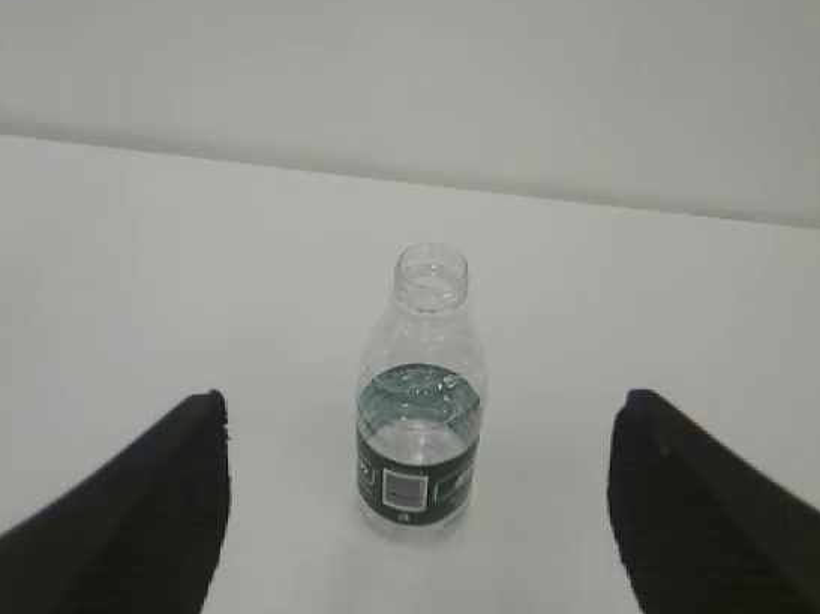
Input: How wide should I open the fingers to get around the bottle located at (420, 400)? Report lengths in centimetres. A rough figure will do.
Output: Approximately 6 cm.
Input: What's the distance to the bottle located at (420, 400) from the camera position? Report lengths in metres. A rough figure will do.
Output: That's 0.32 m.
